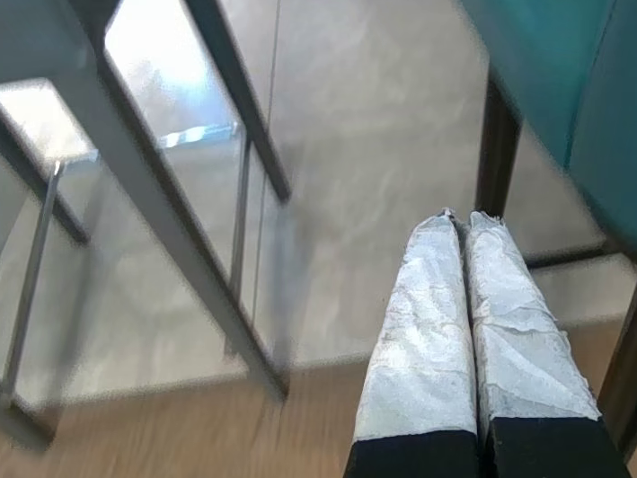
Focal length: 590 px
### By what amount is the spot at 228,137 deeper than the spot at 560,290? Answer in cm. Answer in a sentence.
The spot at 228,137 is 45.5 cm farther back.

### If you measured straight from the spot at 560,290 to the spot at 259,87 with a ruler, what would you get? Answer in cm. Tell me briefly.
About 91.5 cm.

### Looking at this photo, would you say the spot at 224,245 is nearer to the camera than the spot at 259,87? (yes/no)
yes

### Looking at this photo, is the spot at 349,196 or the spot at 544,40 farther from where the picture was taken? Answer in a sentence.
The spot at 349,196, it's more distant.

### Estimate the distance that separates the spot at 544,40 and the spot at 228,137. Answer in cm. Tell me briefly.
Estimated: 112.7 cm.

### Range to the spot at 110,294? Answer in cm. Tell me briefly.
About 111.1 cm from the camera.

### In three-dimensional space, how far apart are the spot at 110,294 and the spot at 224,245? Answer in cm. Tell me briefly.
About 21.7 cm.

